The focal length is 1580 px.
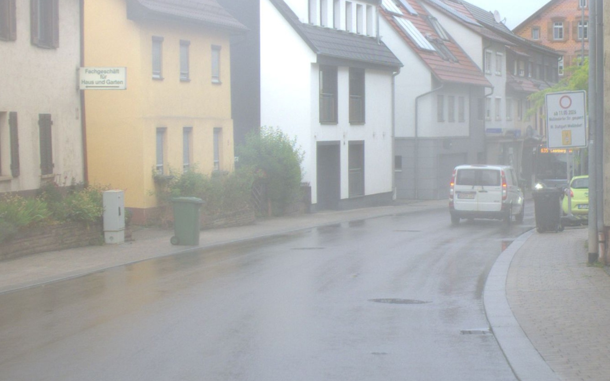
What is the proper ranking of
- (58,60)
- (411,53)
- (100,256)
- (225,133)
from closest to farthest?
(100,256) < (58,60) < (225,133) < (411,53)

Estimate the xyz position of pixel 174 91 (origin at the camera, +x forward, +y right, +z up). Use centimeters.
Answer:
(4259, -353, 266)

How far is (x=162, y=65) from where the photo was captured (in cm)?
4175

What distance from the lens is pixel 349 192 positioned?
196 ft

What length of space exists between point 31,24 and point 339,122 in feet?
89.6

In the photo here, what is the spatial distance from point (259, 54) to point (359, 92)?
5161 millimetres

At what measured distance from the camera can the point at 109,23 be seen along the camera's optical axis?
4146cm

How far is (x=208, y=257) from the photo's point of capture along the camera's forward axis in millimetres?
34789

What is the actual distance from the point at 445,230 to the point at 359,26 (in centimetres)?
1881

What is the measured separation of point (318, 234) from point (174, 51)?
1530 centimetres

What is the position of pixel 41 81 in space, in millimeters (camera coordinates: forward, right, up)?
(32046, -5355, 2210)

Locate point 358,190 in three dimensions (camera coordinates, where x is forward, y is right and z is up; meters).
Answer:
(60.48, 2.07, 0.00)

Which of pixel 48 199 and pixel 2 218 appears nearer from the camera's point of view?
pixel 2 218

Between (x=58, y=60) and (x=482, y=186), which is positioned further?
(x=482, y=186)

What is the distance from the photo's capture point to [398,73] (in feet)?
216

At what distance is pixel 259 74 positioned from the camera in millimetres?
56953

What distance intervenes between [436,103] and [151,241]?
4071 centimetres

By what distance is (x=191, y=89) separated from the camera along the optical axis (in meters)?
43.8

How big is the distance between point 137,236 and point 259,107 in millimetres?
23163

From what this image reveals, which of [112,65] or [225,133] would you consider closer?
[112,65]

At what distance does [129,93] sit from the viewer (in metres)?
41.5

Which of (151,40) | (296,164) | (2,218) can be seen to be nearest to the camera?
(2,218)

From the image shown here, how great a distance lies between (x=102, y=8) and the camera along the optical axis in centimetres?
4136
